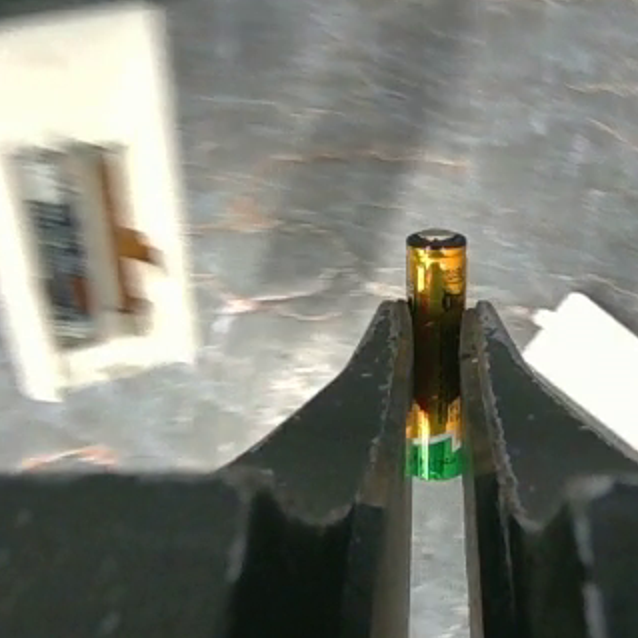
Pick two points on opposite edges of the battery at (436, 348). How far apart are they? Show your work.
Physical span ≈ 4.0 cm
Edges: (436, 231), (436, 479)
Span in pixels = 479 − 231 = 248 px
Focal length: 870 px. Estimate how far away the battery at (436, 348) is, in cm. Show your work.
Depth = focal length × physical span / span in pixels = 870 × 4.0 / 248 = 14.0 cm
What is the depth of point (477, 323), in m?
0.13
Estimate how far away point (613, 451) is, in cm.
8.5
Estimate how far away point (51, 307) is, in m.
0.17
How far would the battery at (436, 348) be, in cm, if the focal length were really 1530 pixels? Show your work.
Depth = focal length × physical span / span in pixels = 1530 × 4.0 / 248 = 24.7 cm
